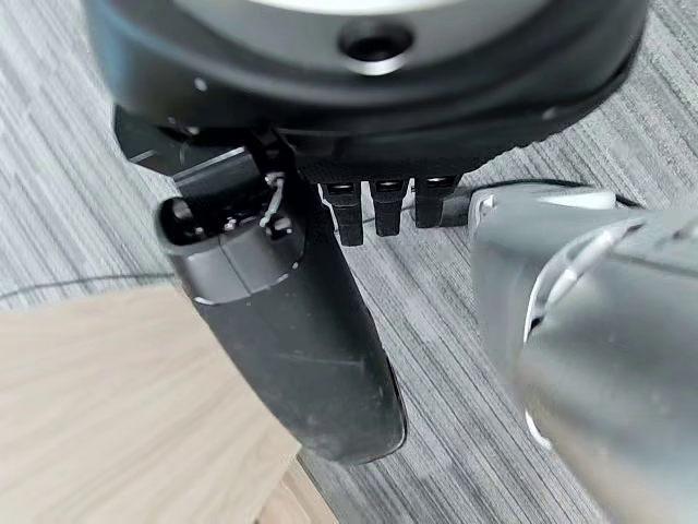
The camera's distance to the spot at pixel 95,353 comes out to 43.8 cm.
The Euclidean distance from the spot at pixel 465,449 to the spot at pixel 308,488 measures 31.2 cm.
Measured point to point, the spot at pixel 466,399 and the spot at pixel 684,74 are 58.7 cm apart.
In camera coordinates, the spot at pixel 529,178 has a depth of 51.9 cm.
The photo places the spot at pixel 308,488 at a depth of 64.5 cm.
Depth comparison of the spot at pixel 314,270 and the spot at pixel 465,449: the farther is the spot at pixel 465,449.
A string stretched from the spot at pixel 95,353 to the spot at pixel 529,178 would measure 67.6 cm.
